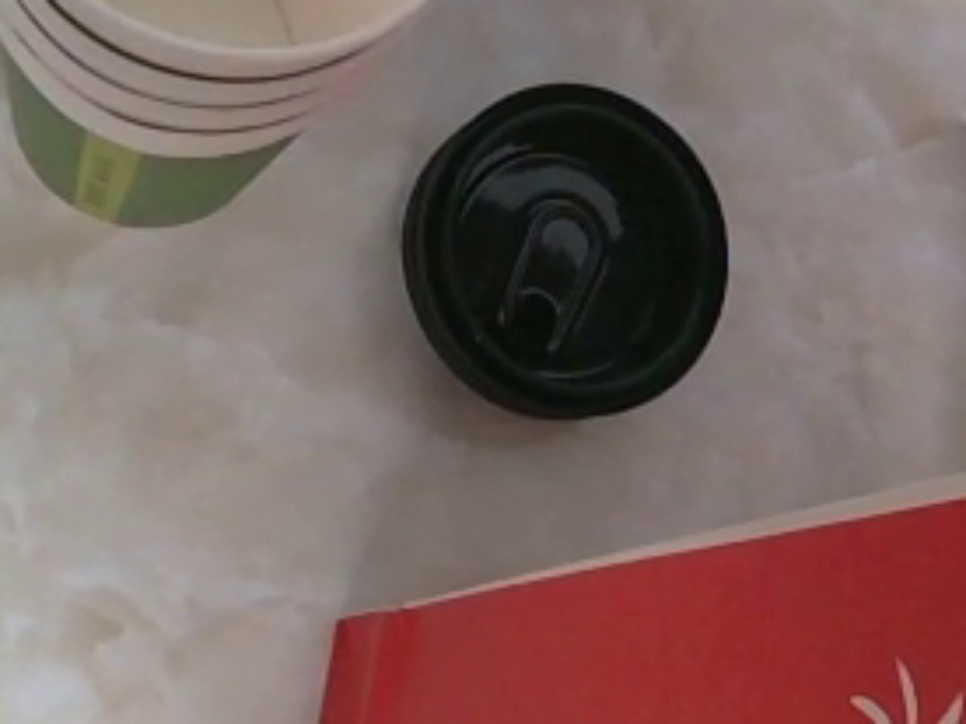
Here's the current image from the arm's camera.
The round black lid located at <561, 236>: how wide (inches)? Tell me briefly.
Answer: Somewhere near 3.5 in.
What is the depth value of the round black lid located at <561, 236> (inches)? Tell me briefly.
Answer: The depth is 15.2 in.
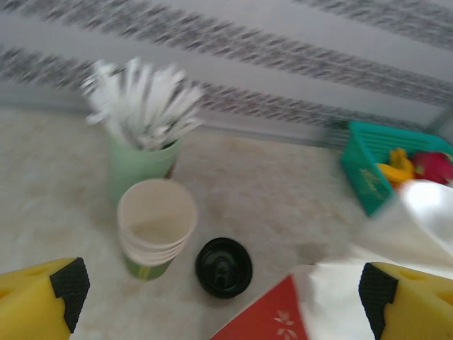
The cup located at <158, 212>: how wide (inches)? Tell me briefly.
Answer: Somewhere near 3.2 in.
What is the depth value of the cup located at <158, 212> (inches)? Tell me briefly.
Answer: The depth is 14.9 in.
